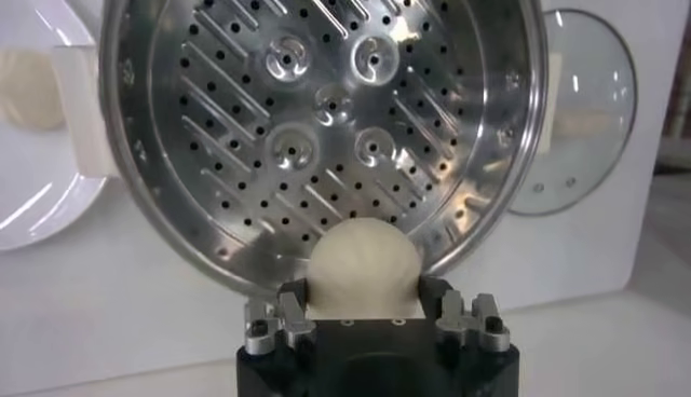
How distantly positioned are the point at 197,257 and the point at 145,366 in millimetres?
347

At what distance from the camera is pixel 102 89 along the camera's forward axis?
0.658 feet

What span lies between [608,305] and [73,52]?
75.7 centimetres

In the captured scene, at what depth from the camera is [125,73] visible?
8.57 inches

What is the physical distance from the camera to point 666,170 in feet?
4.038

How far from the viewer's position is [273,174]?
0.310 metres

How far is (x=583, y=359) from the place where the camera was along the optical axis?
479 mm

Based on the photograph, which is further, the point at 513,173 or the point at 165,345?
the point at 165,345

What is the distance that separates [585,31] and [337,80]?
0.397 m

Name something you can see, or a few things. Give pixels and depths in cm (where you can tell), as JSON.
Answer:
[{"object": "perforated tray", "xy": [325, 119], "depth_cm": 30.3}, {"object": "bun", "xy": [364, 267]}]

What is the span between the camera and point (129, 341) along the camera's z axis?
1.524 ft

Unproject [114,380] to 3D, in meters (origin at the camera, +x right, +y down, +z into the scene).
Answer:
(-0.311, 0.233, 0.469)

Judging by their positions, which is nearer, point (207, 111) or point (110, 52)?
point (110, 52)

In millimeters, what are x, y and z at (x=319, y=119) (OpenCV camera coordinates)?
(-25, -73, 302)

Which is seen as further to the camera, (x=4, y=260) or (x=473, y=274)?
(x=473, y=274)

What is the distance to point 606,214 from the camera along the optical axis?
579mm

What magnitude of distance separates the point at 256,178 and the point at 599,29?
50.1 cm

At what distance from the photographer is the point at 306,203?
12.83 inches
